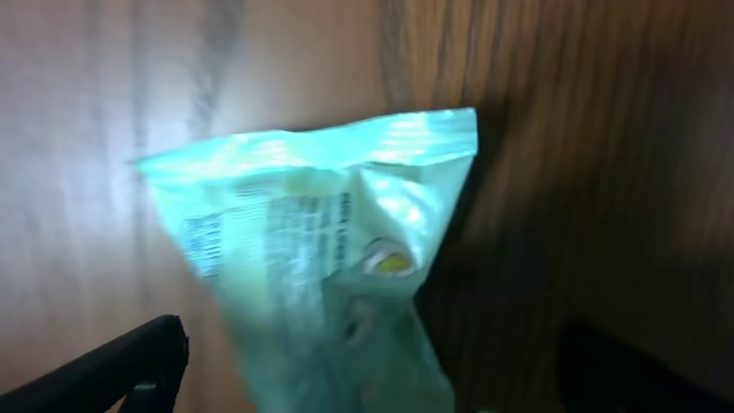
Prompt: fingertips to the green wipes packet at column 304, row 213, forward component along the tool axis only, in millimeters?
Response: 9

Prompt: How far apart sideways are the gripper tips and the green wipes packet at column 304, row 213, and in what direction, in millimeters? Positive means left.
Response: +15

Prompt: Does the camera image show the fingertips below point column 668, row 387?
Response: no

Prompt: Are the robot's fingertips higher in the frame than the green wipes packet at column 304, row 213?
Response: no

